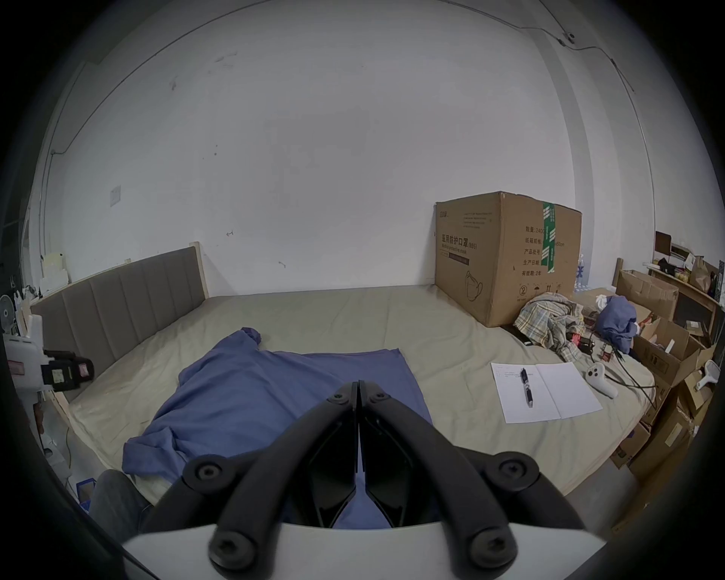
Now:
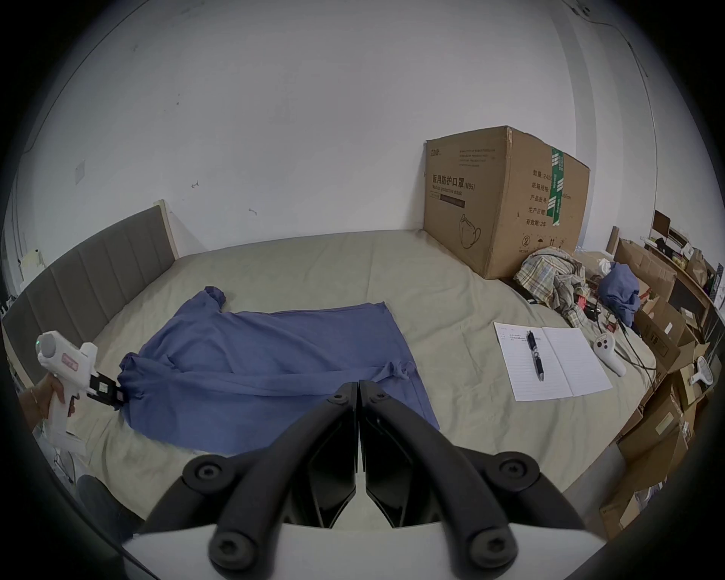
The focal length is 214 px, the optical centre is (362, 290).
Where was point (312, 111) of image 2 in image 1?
[336, 176]
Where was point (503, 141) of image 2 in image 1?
[498, 205]
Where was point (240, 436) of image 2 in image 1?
hidden
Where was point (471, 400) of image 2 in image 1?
[467, 422]
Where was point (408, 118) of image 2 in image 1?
[420, 183]
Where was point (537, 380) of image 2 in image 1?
[526, 406]
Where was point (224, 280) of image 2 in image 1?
[258, 323]
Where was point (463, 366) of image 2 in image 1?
[462, 397]
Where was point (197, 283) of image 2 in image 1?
[232, 322]
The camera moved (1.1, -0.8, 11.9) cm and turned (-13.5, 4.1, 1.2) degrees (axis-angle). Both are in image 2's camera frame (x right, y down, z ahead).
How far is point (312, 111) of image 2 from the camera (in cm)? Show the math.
Same point in image 1: (336, 176)
Lens distortion: too large to triangulate
Depth by eye ≈ 76.8 cm
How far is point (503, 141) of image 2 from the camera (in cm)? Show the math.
Same point in image 1: (498, 205)
Lens distortion: too large to triangulate
Depth by eye ≈ 42.2 cm
